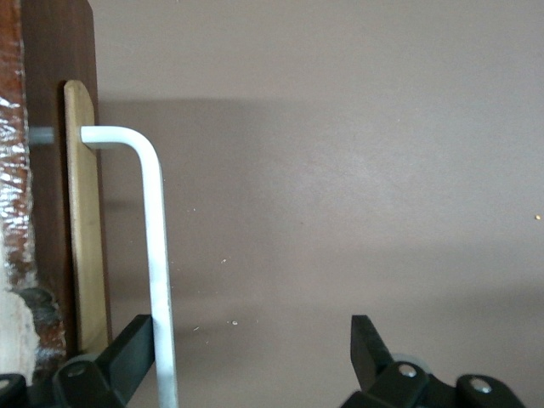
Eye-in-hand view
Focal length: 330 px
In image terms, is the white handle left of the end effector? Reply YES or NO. YES.
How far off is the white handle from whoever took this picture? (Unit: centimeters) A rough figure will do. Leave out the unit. 14
